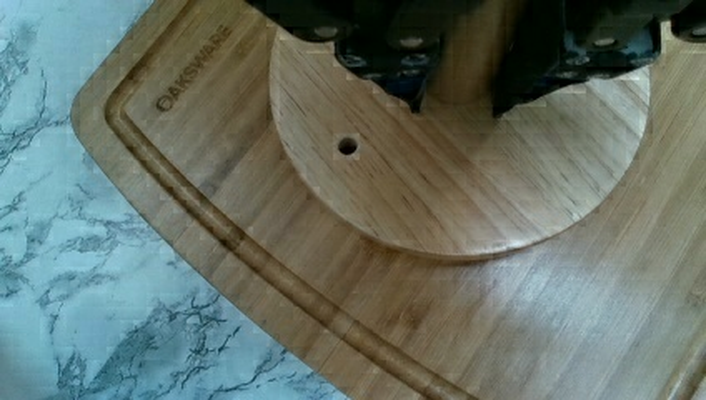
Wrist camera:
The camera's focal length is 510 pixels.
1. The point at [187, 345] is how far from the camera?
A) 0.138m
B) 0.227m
B) 0.227m
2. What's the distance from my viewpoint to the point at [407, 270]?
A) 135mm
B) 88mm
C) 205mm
C) 205mm
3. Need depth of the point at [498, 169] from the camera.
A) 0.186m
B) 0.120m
A) 0.186m
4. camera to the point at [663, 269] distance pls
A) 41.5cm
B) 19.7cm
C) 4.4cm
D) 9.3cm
B) 19.7cm
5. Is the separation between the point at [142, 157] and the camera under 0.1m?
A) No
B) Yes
A) No
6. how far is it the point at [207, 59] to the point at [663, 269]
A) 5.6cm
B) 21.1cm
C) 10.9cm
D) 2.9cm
B) 21.1cm
